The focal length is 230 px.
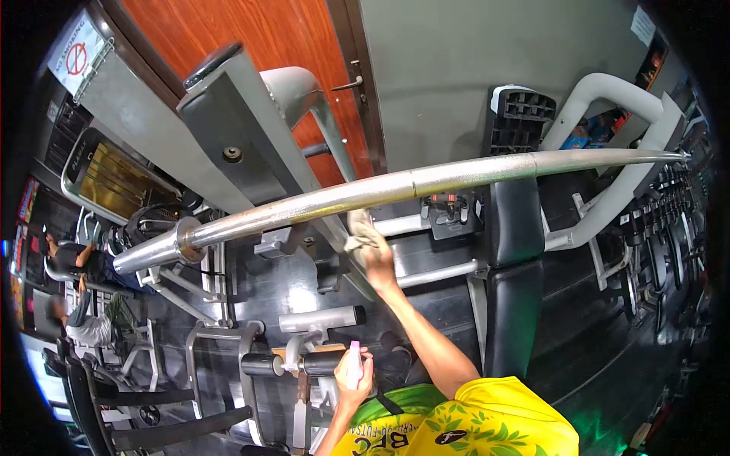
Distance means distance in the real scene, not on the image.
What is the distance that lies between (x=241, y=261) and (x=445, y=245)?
1.462m

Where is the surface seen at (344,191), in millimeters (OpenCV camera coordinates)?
(-20, -42, 232)

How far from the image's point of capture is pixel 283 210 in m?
0.241

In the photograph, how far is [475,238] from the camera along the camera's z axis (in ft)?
4.211

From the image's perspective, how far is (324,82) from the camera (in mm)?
697

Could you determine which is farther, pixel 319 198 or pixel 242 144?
pixel 319 198

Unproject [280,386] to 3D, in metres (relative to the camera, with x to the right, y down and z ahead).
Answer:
(-0.563, 1.026, 1.247)

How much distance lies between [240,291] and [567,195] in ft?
8.683

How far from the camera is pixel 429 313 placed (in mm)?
1278

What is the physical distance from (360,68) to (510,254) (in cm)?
80.6

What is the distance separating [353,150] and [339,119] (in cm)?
22.6

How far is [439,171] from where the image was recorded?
0.223 metres

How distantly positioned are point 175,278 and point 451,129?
1793mm

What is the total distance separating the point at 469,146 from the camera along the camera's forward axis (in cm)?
103.4

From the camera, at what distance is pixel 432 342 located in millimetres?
376

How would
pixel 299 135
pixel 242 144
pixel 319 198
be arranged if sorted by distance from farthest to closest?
pixel 299 135 → pixel 319 198 → pixel 242 144

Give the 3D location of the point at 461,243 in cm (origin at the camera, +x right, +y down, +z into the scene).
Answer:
(58.0, 5.8, 132.0)

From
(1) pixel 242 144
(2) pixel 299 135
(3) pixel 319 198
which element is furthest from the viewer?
(2) pixel 299 135

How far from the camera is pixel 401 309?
1.339ft

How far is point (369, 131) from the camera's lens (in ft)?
3.168

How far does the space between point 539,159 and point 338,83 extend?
743 mm
